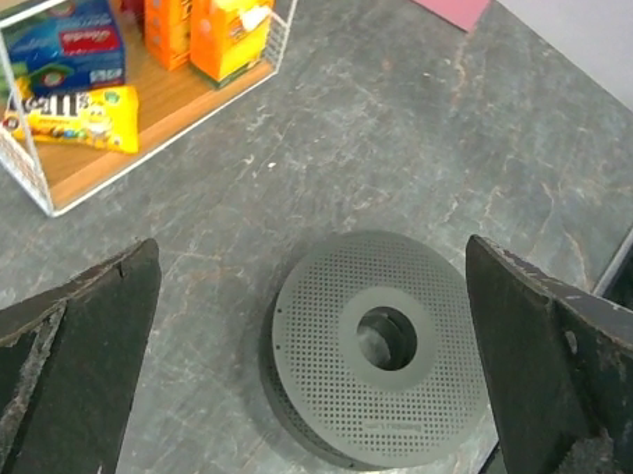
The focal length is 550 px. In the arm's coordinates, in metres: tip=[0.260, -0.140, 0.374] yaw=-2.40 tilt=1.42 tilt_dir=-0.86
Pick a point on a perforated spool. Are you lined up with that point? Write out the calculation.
Perforated spool: at (367, 417)
Spot straight below the gripper: (218, 431)
Offset right in the picture ≈ 0.111 m
Offset up in the picture ≈ 0.006 m
Picture right, in the arm's axes = (cos(yaw), sin(yaw)) = (cos(-2.40), sin(-2.40)) = (-0.737, -0.675)
Picture up, in the arm's axes = (-sin(yaw), cos(yaw)) = (0.675, -0.737)
Move = offset right × picture right + offset up × picture up = 0.111 × (-0.737, -0.675) + 0.006 × (0.675, -0.737) = (-0.078, -0.079) m
New position = tip + move = (0.260, -0.140) + (-0.078, -0.079) = (0.182, -0.219) m
Distance to move = √((-0.078)² + (-0.079)²) = 0.111 m
Lined up (within 0.02 m)? 0.111 ≥ 0.02, so no
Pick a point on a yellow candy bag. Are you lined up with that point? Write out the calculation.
Yellow candy bag: at (96, 117)
Spot straight below the gripper: (218, 431)
Offset right in the picture ≈ -0.143 m
Offset up in the picture ≈ 0.267 m
Picture right, in the arm's axes = (cos(yaw), sin(yaw)) = (cos(-2.40), sin(-2.40)) = (-0.737, -0.675)
Picture up, in the arm's axes = (-sin(yaw), cos(yaw)) = (0.675, -0.737)
Move = offset right × picture right + offset up × picture up = -0.143 × (-0.737, -0.675) + 0.267 × (0.675, -0.737) = (0.286, -0.100) m
New position = tip + move = (0.260, -0.140) + (0.286, -0.100) = (0.546, -0.240) m
Distance to move = √(0.286² + (-0.100)²) = 0.303 m
Lined up (within 0.02 m)? 0.303 ≥ 0.02, so no
